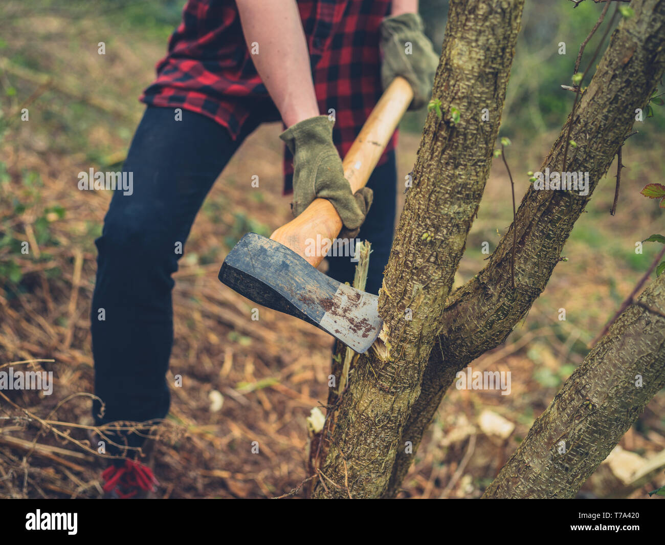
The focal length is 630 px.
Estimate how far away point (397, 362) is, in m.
0.807
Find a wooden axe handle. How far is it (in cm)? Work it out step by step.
Location: (352, 172)
Endpoints: (296, 252), (408, 83)
Size in pixels = √((408 − 296)² + (252 − 83)²) = 203 px
True size ≈ 31.4 cm
Depth = focal length × true size / size in pixels = 630 × 31.4 / 203 = 97.4 cm
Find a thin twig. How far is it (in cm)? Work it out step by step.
Location: (514, 221)
Endpoints: (502, 144), (514, 289)
Size in pixels = √((514 − 502)² + (289 − 144)²) = 145 px
True size ≈ 16.7 cm
Depth = focal length × true size / size in pixels = 630 × 16.7 / 145 = 72.6 cm
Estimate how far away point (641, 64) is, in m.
0.677
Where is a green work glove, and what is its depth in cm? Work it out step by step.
Location: (323, 174)
Endpoints: (296, 123), (356, 234)
Size in pixels = √((356 − 296)² + (234 − 123)²) = 126 px
True size ≈ 18.2 cm
Depth = focal length × true size / size in pixels = 630 × 18.2 / 126 = 91.0 cm
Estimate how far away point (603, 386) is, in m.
0.753
